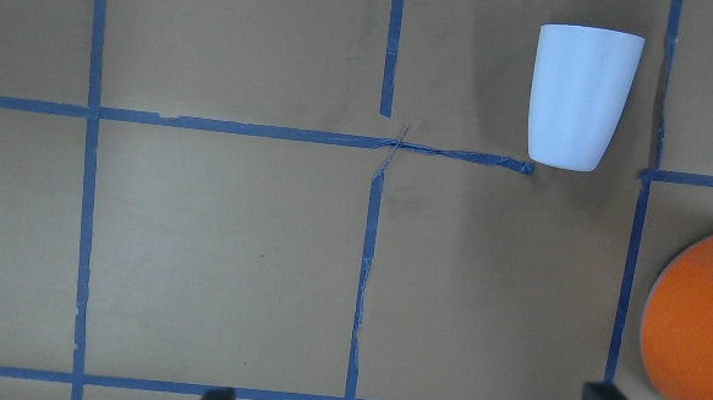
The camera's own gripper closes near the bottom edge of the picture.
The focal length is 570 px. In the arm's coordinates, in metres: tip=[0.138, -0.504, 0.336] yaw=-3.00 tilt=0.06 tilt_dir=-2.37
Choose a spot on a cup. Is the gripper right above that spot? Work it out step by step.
Cup: at (585, 64)
Spot straight below the gripper: (361, 233)
Offset right in the picture ≈ 0.166 m
Offset up in the picture ≈ 0.132 m
Picture right, in the arm's axes = (cos(yaw), sin(yaw)) = (cos(-3.00), sin(-3.00)) = (-0.990, -0.141)
Picture up, in the arm's axes = (-sin(yaw), cos(yaw)) = (0.141, -0.990)
Move = offset right × picture right + offset up × picture up = 0.166 × (-0.990, -0.141) + 0.132 × (0.141, -0.990) = (-0.146, -0.154) m
Target = tip + move = (0.138, -0.504) + (-0.146, -0.154) = (-0.008, -0.658) m
Distance to move = √((-0.146)² + (-0.154)²) = 0.212 m
Lined up (within 0.02 m)? 0.212 ≥ 0.02, so no
